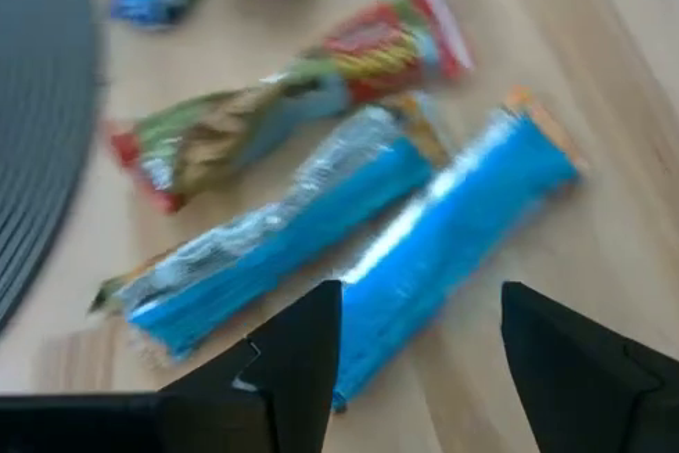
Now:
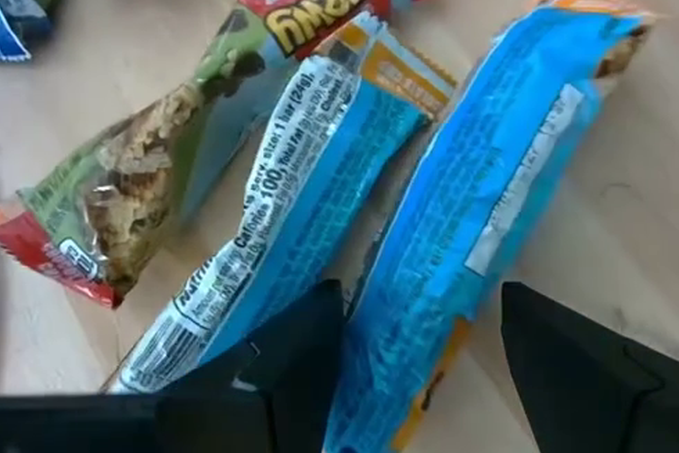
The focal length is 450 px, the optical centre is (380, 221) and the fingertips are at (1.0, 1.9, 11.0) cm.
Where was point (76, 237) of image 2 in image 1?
[165, 158]
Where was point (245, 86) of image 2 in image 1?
[308, 95]
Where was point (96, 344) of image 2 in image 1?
[141, 237]
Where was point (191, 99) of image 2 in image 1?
[270, 93]
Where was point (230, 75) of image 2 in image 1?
[301, 86]
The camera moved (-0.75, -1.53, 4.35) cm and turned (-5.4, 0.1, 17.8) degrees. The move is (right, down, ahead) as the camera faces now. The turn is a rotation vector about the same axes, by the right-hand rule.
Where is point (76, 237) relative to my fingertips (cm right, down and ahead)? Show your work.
Match in image 1: (165, 158)
Lens distortion: small
Without the rotation = (165, 158) rotated by (5.4, -0.1, -17.8) degrees = (146, 185)
Parallax in x = 146 - 76 = 70 px
Pixels from centre = 146 - 380 = -234 px
Depth = (focal length * move right - pixels from centre * move ahead) / parallax = (450 * (-0.75) - (-234) * 4.35) / 70 = (-337.5 - (-1017.9)) / 70 = 680.4 / 70 = 9.7 cm
Right of the camera = (x - centre x) * depth / focal length = (76 - 380) * 9.7 / 450 = -6.6 cm
Down from the camera = (y - centre y) * depth / focal length = (237 - 221) * 9.7 / 450 = 0.3 cm
From the fingertips = (right, down, depth) - fingertips = (-6.6, 0.3, 9.7) - (1.0, 1.9, 11.0) = (-7.6, -1.6, -1.3) cm
If I closed now, would that point be between the fingertips? no
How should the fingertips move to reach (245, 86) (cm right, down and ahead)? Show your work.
Match in image 1: (308, 95)
Lens distortion: small
Without the rotation = (308, 95) rotated by (5.4, -0.1, -17.8) degrees = (262, 78)
Parallax in x = 262 - 245 = 17 px
Pixels from centre = 262 - 380 = -118 px
Depth = (focal length * move right - pixels from centre * move ahead) / parallax = (450 * (-0.75) - (-118) * 4.35) / 17 = (-337.5 - (-513.3)) / 17 = 175.8 / 17 = 10.3 cm
Right of the camera = (x - centre x) * depth / focal length = (245 - 380) * 10.3 / 450 = -3.1 cm
Down from the camera = (y - centre y) * depth / focal length = (86 - 221) * 10.3 / 450 = -3.1 cm
From the fingertips = (right, down, depth) - fingertips = (-3.1, -3.1, 10.3) - (1.0, 1.9, 11.0) = (-4.1, -5.0, -0.7) cm
If I closed now, would that point be between the fingertips? no
